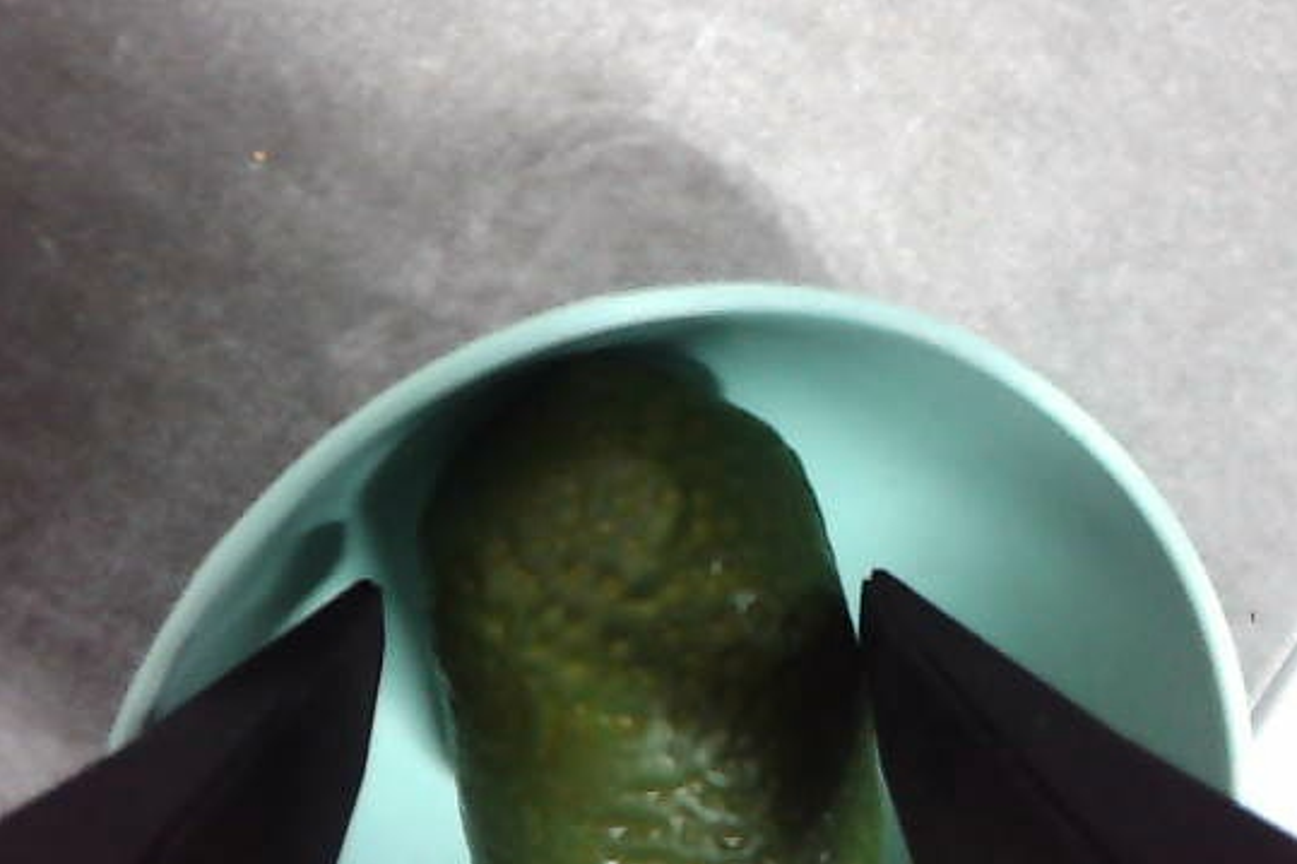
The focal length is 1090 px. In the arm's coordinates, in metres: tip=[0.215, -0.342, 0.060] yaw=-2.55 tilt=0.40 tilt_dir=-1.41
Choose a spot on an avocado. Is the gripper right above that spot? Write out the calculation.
Avocado: at (646, 655)
Where the gripper would land: (635, 608)
Gap right in the image ≈ -0.003 m
Gap up in the image ≈ 0.001 m
Image right, in the arm's axes = (cos(yaw), sin(yaw)) = (cos(-2.55), sin(-2.55)) = (-0.830, -0.558)
Image up, in the arm's axes = (-sin(yaw), cos(yaw)) = (0.558, -0.830)
Move = gap right · image right + gap up · image up = -0.003 · (-0.830, -0.558) + 0.001 · (0.558, -0.830) = (0.003, 0.001) m
New position = tip + move = (0.215, -0.342) + (0.003, 0.001) = (0.218, -0.341) m
Length of the move = √(0.003² + 0.001²) = 0.003 m
Lined up (within 0.02 m)? 0.003 < 0.02, so yes
